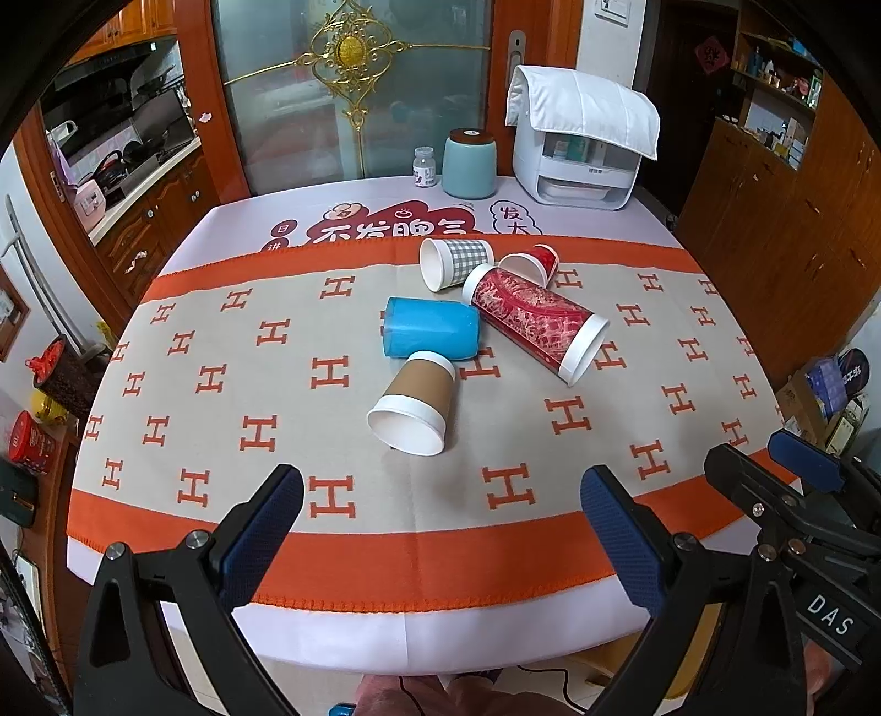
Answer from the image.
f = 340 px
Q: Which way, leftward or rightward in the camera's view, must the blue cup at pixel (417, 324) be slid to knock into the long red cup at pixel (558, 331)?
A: rightward
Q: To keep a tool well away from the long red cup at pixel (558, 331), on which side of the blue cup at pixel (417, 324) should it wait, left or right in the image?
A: left
